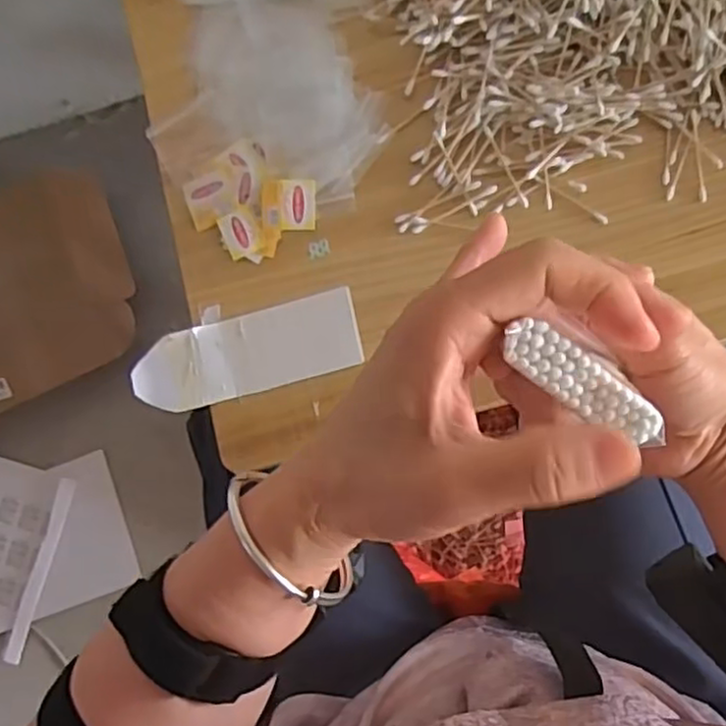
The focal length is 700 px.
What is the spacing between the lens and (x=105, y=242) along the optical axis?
3.828ft

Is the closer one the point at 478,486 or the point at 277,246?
the point at 478,486

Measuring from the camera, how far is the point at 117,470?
1134 mm

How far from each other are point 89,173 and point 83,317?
0.240 metres

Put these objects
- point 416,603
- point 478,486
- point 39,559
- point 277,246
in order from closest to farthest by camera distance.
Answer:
1. point 478,486
2. point 416,603
3. point 277,246
4. point 39,559

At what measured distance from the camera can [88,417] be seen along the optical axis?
112.9cm

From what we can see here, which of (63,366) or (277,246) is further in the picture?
(63,366)

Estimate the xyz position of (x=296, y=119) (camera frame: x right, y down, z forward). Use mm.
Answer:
(-49, -191, 612)

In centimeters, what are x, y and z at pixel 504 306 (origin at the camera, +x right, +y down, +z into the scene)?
(4.4, -1.6, 21.5)

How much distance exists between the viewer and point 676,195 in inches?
21.08

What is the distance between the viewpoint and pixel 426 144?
0.582m

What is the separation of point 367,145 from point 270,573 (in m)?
0.426

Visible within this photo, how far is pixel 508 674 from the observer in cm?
36.4

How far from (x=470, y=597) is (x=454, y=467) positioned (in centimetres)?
39.6

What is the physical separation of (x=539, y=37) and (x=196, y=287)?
331mm

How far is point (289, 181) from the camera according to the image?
1.979 feet

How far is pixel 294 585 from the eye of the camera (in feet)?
0.807

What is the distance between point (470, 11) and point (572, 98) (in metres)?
0.104

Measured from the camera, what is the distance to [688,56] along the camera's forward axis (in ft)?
1.788

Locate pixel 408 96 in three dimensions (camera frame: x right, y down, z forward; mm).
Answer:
(41, -206, 594)

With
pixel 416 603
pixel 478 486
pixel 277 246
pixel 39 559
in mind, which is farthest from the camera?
pixel 39 559

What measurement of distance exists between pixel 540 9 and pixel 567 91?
0.205ft

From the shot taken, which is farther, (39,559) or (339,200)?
(39,559)
